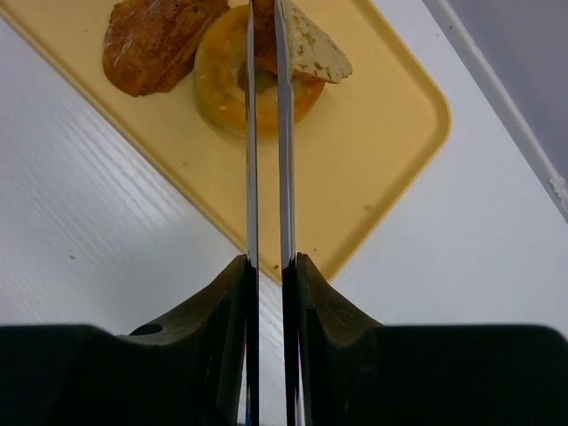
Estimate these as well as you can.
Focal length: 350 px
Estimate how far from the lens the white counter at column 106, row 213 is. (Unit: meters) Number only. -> 0.228
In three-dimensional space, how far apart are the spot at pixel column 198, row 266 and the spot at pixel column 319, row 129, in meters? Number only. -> 0.140
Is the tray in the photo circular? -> No, the tray is not circular; it has straight sides and rounded corners.
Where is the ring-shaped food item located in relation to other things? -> The ring-shaped food item is on the tray, next to a brown food item.
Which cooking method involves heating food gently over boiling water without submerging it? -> Steaming
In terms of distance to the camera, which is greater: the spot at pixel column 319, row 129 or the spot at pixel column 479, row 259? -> spot at pixel column 479, row 259
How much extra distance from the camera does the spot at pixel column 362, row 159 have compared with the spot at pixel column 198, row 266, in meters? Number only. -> 0.045
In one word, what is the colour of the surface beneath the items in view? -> White
